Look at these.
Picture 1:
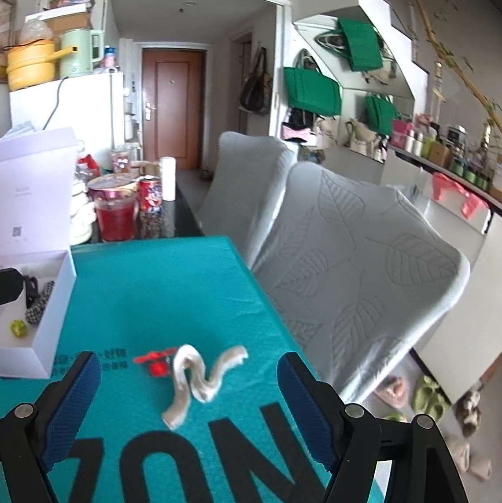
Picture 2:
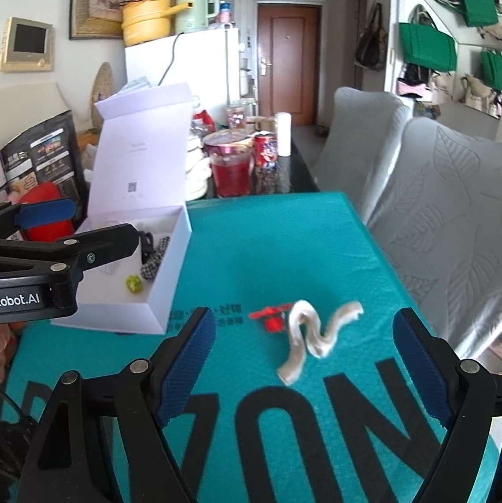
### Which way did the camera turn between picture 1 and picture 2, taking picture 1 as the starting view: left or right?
left

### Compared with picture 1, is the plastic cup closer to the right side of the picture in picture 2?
yes

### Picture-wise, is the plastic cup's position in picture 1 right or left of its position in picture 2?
left

